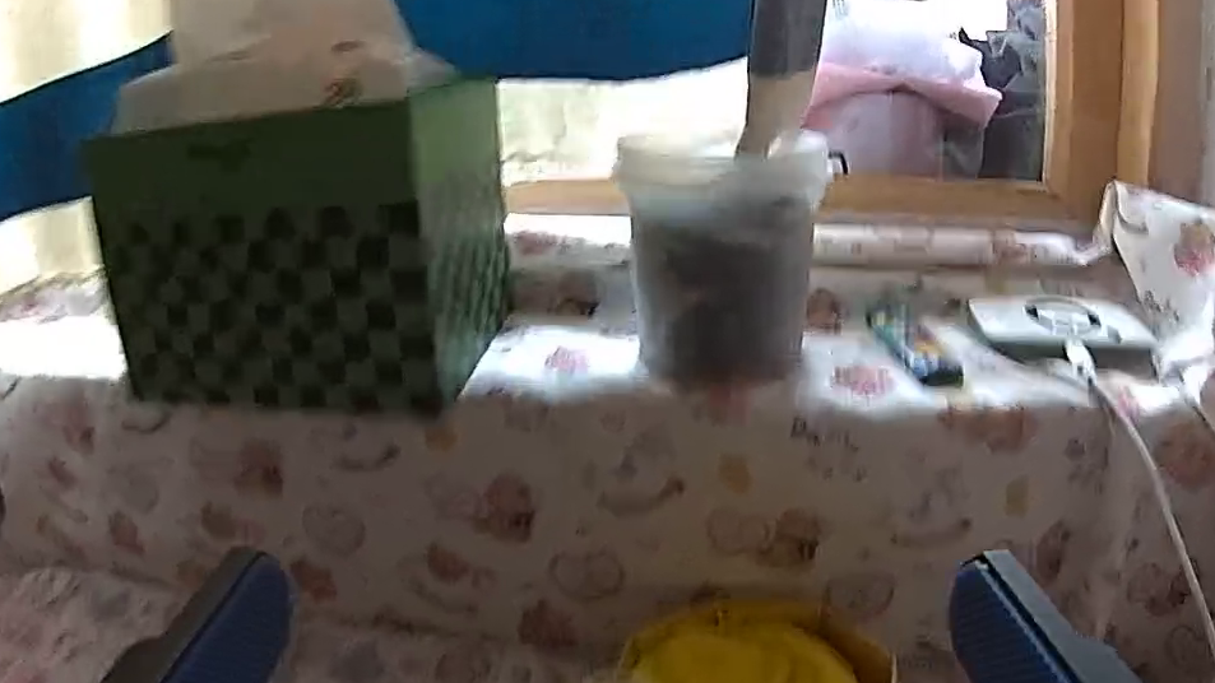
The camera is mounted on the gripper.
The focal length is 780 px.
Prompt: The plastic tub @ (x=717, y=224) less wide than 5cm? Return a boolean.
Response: False

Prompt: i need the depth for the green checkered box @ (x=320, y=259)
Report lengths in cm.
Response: 29.8cm.

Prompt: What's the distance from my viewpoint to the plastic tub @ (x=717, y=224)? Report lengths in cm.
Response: 31.9cm.

